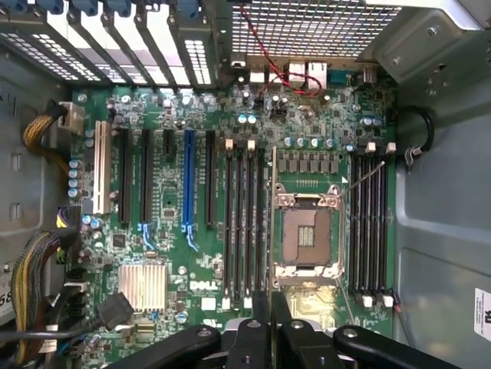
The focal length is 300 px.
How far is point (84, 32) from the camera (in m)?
0.198
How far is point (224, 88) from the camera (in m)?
0.301
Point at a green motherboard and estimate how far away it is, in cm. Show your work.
Position in the image: (220, 191)
Edge pixels: (82, 229), (392, 215)
Size in the image = sqrt((392 - 82)^2 + (229 - 215)^2) = 310 px
Physical size: about 30.3 cm
Distance from the camera = focal length * physical size / size in the image = 300 * 30.3 / 310 = 29.3 cm
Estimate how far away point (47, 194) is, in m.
0.270
